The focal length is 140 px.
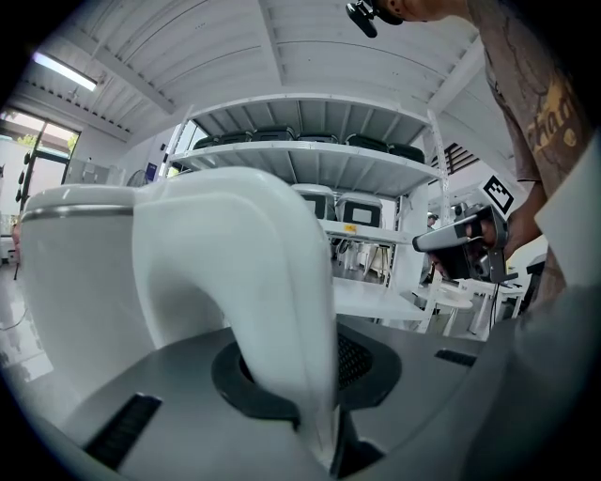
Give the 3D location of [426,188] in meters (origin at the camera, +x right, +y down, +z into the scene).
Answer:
(1.127, -0.470, 0.974)

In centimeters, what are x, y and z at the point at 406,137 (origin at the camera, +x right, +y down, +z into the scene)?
(88.0, -86.2, 86.0)

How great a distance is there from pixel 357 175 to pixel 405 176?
0.334 m

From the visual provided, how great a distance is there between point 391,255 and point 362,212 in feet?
2.202

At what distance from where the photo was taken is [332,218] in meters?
0.858

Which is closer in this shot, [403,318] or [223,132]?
[403,318]

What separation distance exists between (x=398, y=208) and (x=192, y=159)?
1.799m

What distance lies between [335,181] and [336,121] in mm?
494

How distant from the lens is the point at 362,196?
0.832m

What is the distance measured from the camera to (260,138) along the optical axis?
824mm

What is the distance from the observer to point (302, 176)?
1.132 m

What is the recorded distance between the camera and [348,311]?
26.36 inches

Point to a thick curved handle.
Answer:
(272, 281)

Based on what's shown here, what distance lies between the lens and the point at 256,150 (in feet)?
2.430

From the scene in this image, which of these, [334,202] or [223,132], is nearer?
[334,202]

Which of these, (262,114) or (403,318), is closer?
(403,318)

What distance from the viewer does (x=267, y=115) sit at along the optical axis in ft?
2.970

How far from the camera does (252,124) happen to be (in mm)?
1013
